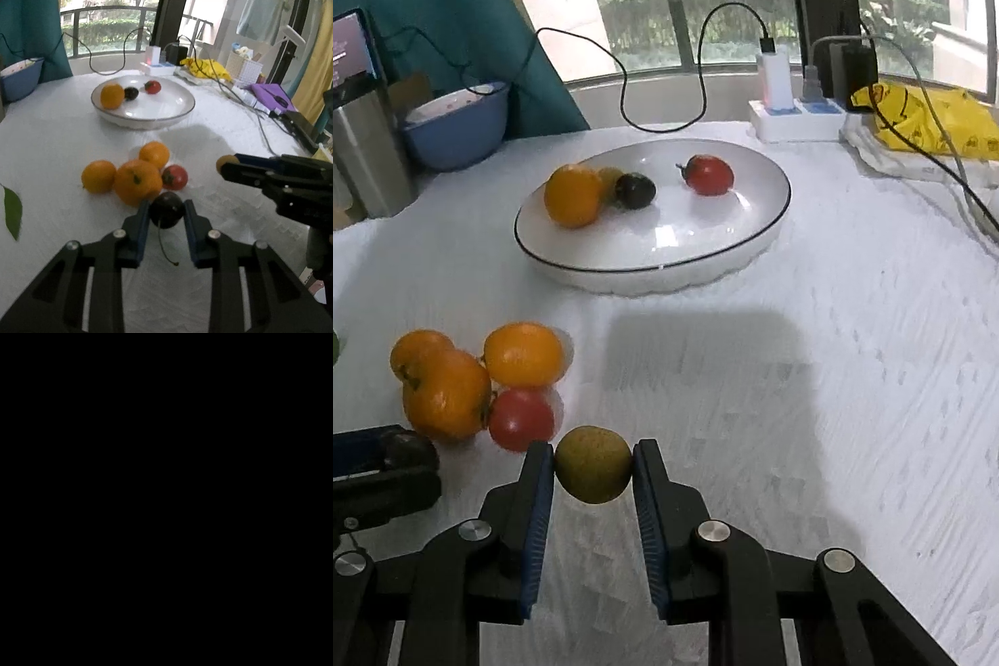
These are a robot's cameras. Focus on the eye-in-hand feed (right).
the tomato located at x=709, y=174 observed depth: 27 centimetres
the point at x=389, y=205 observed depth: 37 centimetres
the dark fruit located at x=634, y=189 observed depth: 27 centimetres
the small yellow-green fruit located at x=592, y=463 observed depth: 11 centimetres
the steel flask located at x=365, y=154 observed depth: 32 centimetres
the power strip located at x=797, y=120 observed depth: 35 centimetres
